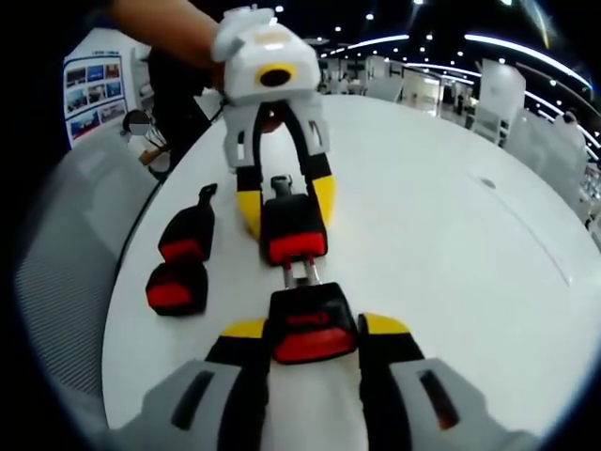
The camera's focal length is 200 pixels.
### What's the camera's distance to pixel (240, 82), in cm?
9.7

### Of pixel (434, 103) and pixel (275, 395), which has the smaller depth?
pixel (275, 395)

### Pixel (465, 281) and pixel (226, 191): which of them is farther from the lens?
pixel (226, 191)

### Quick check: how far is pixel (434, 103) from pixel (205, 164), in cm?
642.7

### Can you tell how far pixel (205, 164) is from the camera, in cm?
35.9

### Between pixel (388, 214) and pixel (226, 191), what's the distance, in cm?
21.5

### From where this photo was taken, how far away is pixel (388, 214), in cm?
20.5

